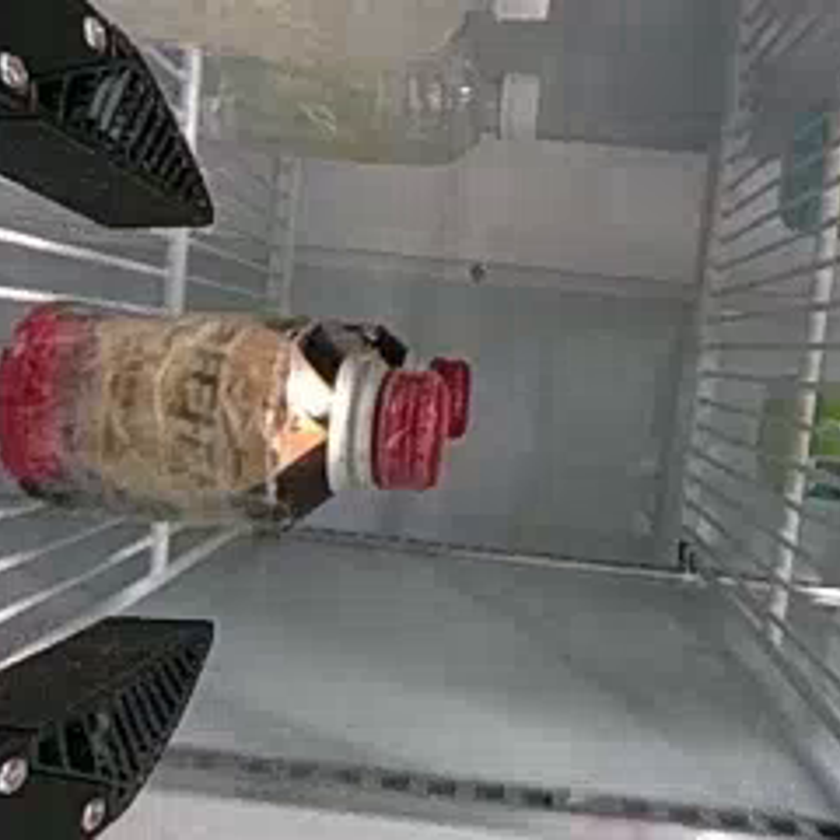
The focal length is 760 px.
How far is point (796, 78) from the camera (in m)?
0.377
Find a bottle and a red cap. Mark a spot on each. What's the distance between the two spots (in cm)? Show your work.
Bottle: at (197, 418), depth ≈ 21.7 cm
Red cap: at (414, 411), depth ≈ 23.3 cm
Gap in the image plane ≈ 6.1 cm
Depth gap = 23.3 - 21.7 = 1.6 cm
Straight-line distance = √(gap in the image plane² + depth gap²) = √(6.1² + 1.6²) = 6.3 cm
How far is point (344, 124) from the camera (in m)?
0.340
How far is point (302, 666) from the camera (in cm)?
30.7
